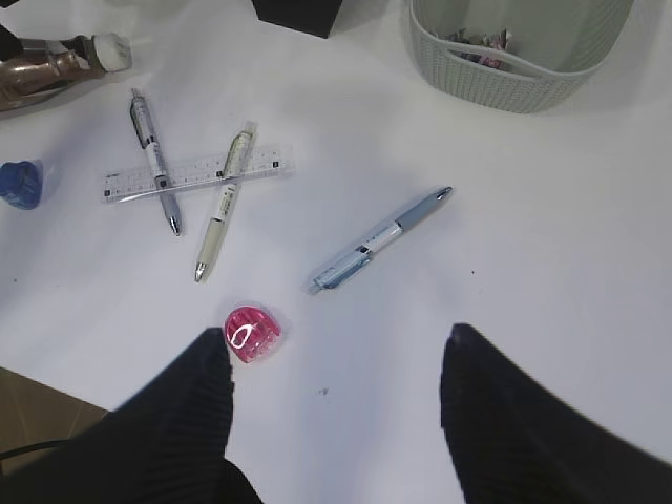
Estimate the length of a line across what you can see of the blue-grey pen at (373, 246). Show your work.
Physical size: about 14.4 cm
Endpoints: (312, 292), (452, 190)
Size in the image = sqrt((452 - 312)^2 + (292 - 190)^2) = 173 px
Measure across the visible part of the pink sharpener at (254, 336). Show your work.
Physical size: about 4.2 cm
Endpoints: (231, 313), (268, 350)
Size in the image = sqrt((268 - 231)^2 + (350 - 313)^2) = 52 px
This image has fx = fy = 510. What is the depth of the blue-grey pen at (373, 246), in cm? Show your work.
Distance from the camera = focal length * physical size / size in the image = 510 * 14.4 / 173 = 42.5 cm
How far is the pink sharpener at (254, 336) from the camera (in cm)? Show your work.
Distance from the camera = focal length * physical size / size in the image = 510 * 4.2 / 52 = 41.2 cm
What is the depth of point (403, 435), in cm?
39.5
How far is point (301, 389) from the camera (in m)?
0.410
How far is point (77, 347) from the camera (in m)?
0.437
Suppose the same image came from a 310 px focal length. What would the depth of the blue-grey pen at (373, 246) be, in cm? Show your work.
Distance from the camera = focal length * physical size / size in the image = 310 * 14.4 / 173 = 25.8 cm
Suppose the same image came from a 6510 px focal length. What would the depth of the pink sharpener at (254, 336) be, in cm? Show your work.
Distance from the camera = focal length * physical size / size in the image = 6510 * 4.2 / 52 = 525.8 cm
